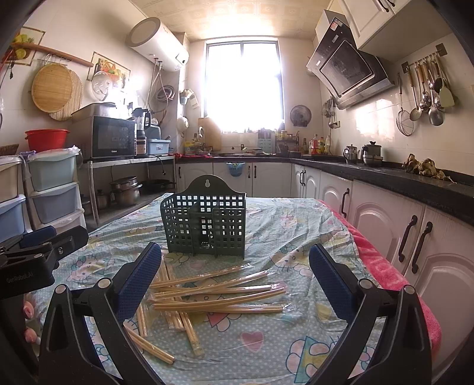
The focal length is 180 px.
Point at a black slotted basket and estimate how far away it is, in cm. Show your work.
Position in the image: (203, 218)
Edge pixels: (161, 212), (245, 217)
Span in the image = √((245 - 161)² + (217 - 212)²) = 84 px
True span ≈ 16.4 cm
Depth = focal length · true span / span in the image = 180 · 16.4 / 84 = 35.1 cm
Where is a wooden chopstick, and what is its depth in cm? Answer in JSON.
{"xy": [234, 269], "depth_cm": 31.8}
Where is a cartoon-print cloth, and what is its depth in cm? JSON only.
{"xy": [247, 349], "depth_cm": 15.3}
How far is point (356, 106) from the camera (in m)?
1.25
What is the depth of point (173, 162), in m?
1.86
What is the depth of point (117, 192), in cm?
113.8
